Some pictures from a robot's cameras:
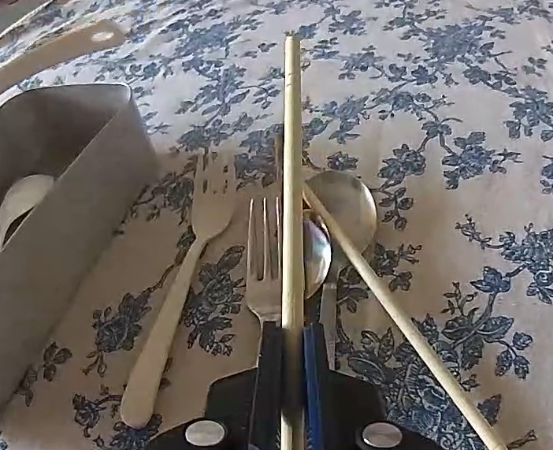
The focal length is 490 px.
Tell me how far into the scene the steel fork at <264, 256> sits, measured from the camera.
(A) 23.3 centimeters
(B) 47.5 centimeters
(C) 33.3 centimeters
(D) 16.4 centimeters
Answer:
A
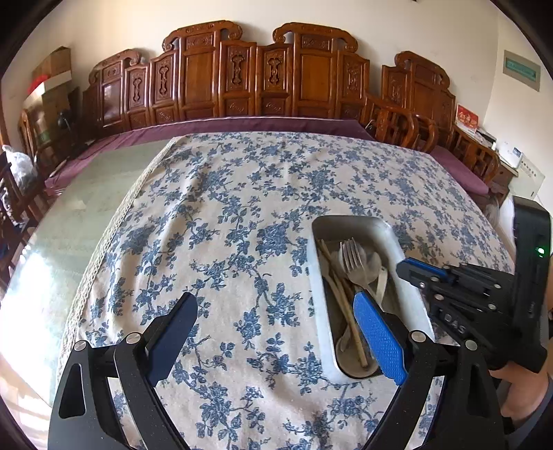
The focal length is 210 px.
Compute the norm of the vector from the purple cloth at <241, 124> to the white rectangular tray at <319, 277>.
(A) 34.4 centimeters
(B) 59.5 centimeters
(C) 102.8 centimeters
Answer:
C
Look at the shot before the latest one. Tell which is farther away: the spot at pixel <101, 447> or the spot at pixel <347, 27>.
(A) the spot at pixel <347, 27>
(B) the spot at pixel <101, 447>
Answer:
A
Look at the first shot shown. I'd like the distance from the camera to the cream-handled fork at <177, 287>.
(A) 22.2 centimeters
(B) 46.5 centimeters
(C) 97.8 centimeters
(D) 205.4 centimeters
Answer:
A
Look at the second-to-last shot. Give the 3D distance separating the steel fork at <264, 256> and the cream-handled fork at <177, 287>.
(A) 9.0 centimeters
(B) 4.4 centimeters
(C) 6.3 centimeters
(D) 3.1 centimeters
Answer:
B
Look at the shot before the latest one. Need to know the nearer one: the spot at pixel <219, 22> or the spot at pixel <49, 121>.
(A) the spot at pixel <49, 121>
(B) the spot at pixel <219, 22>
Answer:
A
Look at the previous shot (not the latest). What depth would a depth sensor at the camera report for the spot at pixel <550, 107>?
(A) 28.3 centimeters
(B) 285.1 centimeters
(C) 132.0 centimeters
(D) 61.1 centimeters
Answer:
A
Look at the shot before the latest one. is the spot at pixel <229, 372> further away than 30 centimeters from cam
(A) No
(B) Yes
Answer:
A
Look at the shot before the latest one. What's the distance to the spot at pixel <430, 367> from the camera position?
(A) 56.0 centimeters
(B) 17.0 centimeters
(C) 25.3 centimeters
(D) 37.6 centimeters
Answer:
B
